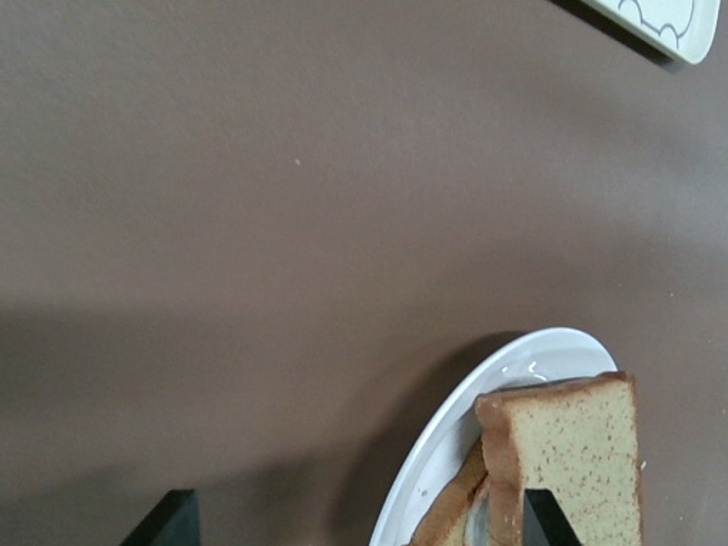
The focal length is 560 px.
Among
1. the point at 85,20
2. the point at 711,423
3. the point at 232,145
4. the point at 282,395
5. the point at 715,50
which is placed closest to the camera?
the point at 85,20

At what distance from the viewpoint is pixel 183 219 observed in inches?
7.32

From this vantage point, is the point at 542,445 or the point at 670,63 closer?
the point at 542,445

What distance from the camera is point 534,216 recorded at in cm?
30.3

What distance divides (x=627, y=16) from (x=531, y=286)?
0.167 m

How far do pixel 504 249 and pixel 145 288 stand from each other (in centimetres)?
18.2

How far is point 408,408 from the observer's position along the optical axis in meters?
0.262

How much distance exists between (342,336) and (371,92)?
3.94 inches

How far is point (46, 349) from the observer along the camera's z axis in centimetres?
16.6

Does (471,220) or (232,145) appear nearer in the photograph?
(232,145)

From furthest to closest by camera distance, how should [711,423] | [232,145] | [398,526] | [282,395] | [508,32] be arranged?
[711,423]
[508,32]
[398,526]
[282,395]
[232,145]

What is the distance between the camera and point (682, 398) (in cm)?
48.7

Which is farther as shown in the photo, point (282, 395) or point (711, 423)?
point (711, 423)

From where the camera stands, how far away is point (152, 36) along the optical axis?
0.568 ft

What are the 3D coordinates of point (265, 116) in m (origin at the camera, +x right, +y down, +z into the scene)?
(-0.034, -0.055, 0.199)

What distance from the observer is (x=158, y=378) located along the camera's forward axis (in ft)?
0.613

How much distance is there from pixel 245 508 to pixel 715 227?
18.16 inches

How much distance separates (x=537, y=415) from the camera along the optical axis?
25.9cm

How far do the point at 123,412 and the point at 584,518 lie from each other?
0.224 m

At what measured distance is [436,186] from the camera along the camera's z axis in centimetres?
25.5

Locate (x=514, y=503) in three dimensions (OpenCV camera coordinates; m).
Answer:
(0.069, 0.106, 0.246)

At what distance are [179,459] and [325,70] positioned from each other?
0.150 m

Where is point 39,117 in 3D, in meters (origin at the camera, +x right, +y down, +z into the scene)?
(-0.089, -0.042, 0.158)
